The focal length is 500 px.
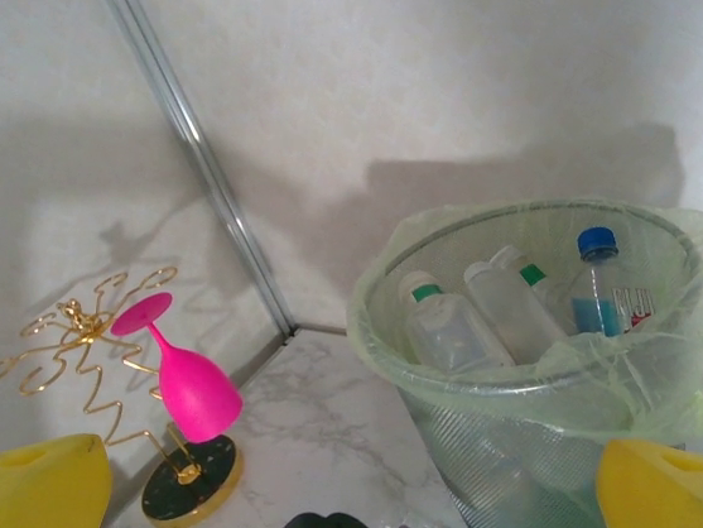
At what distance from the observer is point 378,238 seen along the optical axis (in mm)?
769

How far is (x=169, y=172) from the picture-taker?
86.1 centimetres

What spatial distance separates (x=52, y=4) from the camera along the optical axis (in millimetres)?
713

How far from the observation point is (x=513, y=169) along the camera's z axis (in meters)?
0.58

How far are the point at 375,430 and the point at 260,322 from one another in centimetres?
41.4

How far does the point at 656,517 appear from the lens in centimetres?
7.6

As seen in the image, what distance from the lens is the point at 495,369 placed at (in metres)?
0.32

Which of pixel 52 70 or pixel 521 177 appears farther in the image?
pixel 52 70

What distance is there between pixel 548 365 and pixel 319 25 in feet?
1.63

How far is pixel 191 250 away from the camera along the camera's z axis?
0.90 m

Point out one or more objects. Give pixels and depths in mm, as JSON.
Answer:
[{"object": "bin", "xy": [515, 470], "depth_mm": 365}]

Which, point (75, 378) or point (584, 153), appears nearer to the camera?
point (584, 153)

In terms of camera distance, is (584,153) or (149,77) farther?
(149,77)

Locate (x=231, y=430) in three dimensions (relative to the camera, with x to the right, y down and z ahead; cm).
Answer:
(-19.8, 27.4, 81.4)

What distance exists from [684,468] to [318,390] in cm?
77.4

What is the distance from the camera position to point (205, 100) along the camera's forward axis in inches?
32.25

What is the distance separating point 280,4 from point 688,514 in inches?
26.66

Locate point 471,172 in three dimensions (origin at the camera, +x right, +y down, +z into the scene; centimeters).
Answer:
(14.7, -11.2, 60.9)
